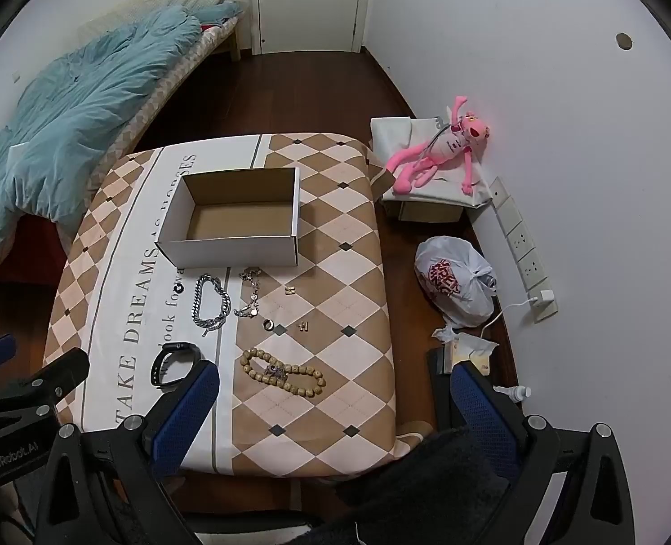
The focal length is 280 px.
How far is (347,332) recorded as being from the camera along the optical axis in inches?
13.03

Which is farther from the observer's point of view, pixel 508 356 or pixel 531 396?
pixel 508 356

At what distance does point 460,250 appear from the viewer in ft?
2.526

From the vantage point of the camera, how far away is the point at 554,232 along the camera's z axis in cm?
52.3

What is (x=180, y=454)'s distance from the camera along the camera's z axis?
6.5 cm

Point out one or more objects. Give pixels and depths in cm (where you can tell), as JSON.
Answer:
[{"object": "table", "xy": [337, 383], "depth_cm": 30.1}, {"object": "black smart band", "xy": [175, 362]}, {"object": "empty cardboard box", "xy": [229, 252], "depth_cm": 32.5}, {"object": "power strip", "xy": [521, 243], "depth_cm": 65.4}, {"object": "black ring", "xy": [268, 324]}, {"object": "silver chain bracelet", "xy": [211, 304]}]

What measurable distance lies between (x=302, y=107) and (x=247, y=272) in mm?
1340

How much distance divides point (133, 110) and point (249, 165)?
528 mm

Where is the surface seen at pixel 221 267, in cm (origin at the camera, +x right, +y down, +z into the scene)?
(-15.6, -0.8, 35.7)

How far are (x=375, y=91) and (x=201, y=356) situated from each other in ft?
5.935

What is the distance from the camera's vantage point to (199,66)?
5.525 feet

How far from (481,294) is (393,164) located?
475 mm

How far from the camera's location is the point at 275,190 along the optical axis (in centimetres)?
39.5

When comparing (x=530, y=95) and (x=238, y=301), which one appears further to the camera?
(x=530, y=95)

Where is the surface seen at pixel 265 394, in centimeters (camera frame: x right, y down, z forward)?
(-8.0, 13.9, 28.8)

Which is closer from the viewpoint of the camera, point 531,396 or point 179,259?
point 179,259

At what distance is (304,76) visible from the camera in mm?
1559

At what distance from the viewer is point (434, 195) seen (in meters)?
0.794
